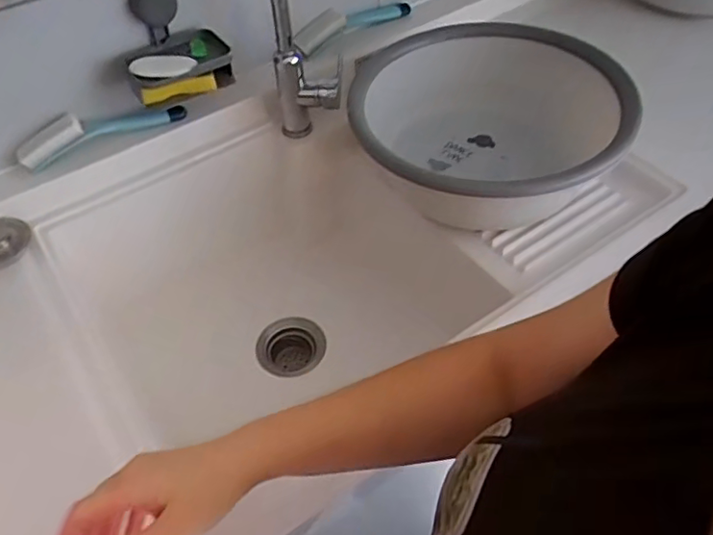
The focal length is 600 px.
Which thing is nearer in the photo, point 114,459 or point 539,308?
point 114,459

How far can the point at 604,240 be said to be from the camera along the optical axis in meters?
0.756

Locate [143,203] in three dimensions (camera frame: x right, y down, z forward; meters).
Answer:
(-0.316, -0.095, 0.885)

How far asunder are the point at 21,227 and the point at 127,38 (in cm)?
28.8

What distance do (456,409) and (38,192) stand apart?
67.0cm

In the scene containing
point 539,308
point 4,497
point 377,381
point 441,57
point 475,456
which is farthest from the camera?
point 441,57

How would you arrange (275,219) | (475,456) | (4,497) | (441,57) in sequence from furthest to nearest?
1. (275,219)
2. (441,57)
3. (4,497)
4. (475,456)

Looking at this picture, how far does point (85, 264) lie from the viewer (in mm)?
841

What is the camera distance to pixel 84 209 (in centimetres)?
85.1

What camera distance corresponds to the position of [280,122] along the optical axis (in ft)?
3.012

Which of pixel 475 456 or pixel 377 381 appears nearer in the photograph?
pixel 475 456

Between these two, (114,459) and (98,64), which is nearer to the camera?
(114,459)

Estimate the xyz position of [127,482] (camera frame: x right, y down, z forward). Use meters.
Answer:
(-0.161, 0.151, 0.420)

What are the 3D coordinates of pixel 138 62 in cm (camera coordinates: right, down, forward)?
(-28.4, -26.8, 77.9)

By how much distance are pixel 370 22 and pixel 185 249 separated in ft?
1.520

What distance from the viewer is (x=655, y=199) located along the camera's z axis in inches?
31.27

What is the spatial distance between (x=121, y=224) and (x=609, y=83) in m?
0.729

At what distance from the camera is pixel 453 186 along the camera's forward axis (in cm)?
68.9

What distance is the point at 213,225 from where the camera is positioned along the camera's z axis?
36.99 inches

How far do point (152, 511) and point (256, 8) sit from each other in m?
0.767

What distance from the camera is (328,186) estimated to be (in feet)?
3.118

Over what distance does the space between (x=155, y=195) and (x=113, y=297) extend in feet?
0.532

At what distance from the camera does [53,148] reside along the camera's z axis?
0.817 meters
